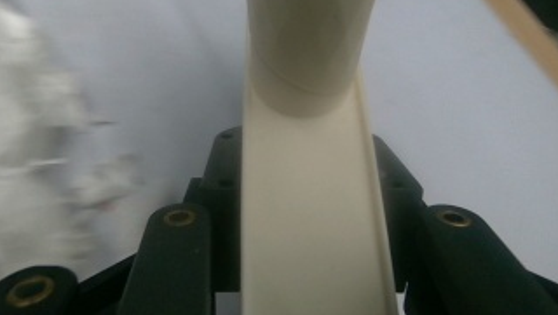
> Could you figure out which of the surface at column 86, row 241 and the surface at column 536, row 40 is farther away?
surface at column 536, row 40
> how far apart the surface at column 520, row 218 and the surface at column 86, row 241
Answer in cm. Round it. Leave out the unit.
21
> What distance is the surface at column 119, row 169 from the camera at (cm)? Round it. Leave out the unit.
14
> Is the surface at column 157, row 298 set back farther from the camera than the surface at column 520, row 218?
no
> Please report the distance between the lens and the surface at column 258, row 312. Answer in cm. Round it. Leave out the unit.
7
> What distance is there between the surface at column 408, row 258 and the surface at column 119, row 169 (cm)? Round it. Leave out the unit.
10
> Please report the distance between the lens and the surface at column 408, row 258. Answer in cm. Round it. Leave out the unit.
8
